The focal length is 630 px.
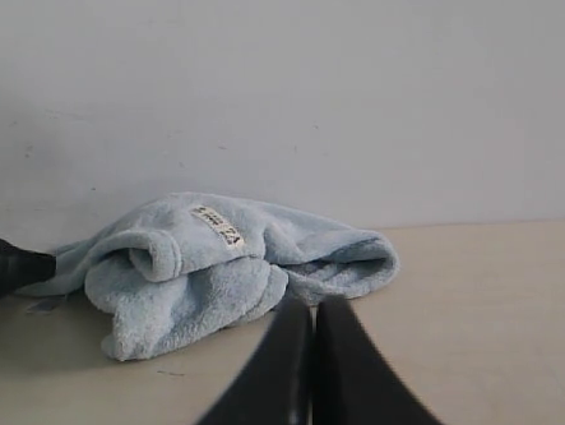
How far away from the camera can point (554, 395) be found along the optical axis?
17.32 inches

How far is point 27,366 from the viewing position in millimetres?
520

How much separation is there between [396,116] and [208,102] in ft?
0.638

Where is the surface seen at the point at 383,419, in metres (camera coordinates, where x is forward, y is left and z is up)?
(0.077, -0.012, -0.025)

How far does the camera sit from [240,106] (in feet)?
2.115

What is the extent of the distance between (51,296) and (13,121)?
18.7 cm

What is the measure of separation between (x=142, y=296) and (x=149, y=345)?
0.130 feet

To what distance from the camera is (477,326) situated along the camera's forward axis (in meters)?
0.518

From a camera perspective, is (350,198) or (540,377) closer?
(540,377)

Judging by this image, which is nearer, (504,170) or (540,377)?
(540,377)

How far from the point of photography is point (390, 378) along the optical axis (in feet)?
0.290

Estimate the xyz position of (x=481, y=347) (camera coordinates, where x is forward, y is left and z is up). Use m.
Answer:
(0.491, -0.155, -0.105)

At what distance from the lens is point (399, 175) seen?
673mm

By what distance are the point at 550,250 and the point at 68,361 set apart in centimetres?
45.8

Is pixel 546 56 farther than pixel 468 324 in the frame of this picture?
Yes

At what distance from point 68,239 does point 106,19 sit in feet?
0.820

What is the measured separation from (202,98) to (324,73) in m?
0.128

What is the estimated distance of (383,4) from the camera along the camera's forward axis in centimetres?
59.4

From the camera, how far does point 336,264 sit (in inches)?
23.79

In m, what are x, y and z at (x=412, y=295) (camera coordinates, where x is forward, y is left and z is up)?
(0.568, -0.117, -0.075)

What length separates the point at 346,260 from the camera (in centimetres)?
60.1

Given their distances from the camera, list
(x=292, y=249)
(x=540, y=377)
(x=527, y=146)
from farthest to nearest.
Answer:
1. (x=527, y=146)
2. (x=292, y=249)
3. (x=540, y=377)

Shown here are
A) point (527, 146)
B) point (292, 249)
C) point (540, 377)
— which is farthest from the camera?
point (527, 146)
